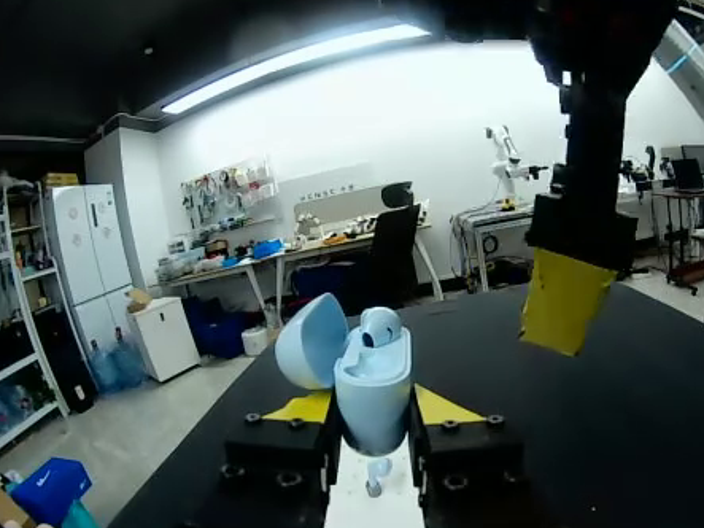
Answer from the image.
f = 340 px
1. quick q: the pale blue case at <371, 377> farther from cam than pixel <223, 337>?
no
2. From the camera, how far is pixel <247, 21>? A rough figure will do. Don't use digits.
two hundred forty-nine centimetres
3. Under 400 centimetres from the camera, pixel <553, 147>?
yes
4. Guess how far pixel <636, 112> is from the lens. A rough figure will do. Don't use digits.
two hundred twenty-eight centimetres
5. Where along the depth axis is pixel <650, 261>, counting from the camera? A rough figure will do. Don't use digits.
two hundred thirty-one centimetres
